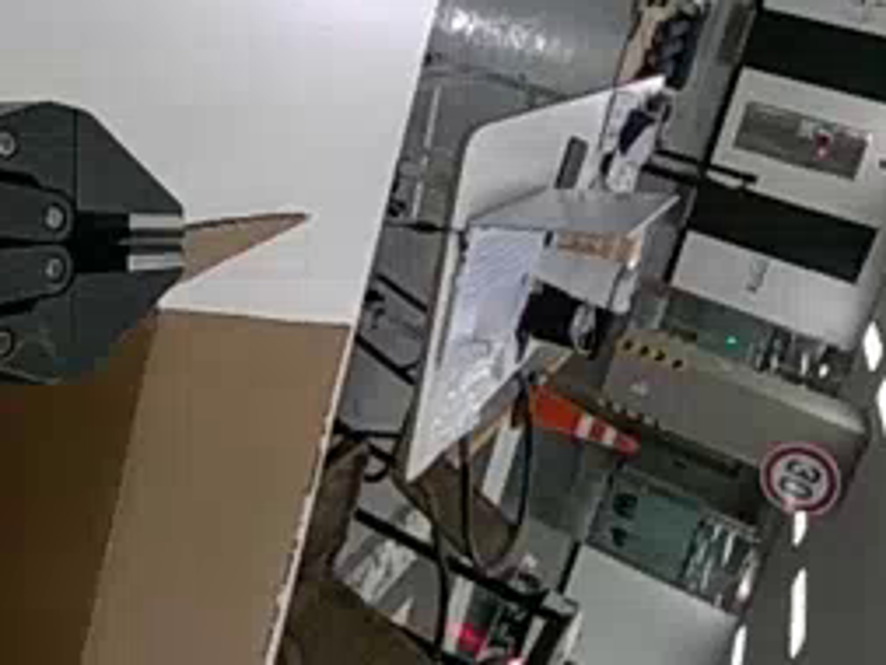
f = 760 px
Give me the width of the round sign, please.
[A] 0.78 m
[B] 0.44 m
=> [B]
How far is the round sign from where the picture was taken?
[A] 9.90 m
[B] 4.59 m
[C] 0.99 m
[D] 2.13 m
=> [B]
